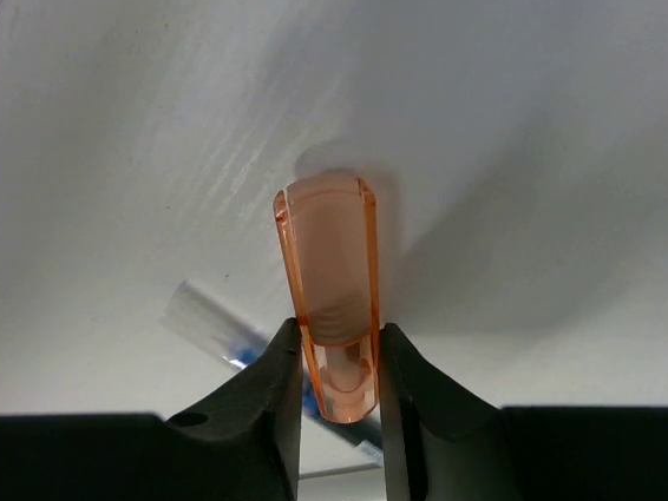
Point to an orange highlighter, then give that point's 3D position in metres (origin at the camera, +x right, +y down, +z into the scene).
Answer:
(327, 254), at (-0.002, 0.001, 0.130)

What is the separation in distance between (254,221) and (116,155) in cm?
4.6

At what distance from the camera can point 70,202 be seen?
153 mm

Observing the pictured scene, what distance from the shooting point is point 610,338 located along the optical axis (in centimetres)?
13.8

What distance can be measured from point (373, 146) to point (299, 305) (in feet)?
0.16

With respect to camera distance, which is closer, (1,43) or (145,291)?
(1,43)

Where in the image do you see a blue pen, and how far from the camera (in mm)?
[214,321], 164 mm

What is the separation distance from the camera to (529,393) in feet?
0.50

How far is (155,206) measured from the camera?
14.8cm

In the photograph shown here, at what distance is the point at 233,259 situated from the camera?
0.15 metres

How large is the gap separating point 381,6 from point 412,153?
0.119ft

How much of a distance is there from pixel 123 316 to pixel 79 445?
0.15 m

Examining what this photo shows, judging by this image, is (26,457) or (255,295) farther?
(255,295)

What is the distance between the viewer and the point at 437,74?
0.12 meters

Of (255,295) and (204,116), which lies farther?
(255,295)

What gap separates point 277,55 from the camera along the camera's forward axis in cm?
12.1

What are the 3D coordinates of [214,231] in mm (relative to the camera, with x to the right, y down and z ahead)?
(-38, -6, 148)

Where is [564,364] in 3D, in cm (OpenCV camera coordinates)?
(7.4, 3.7, 14.5)

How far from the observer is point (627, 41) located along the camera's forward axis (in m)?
0.10
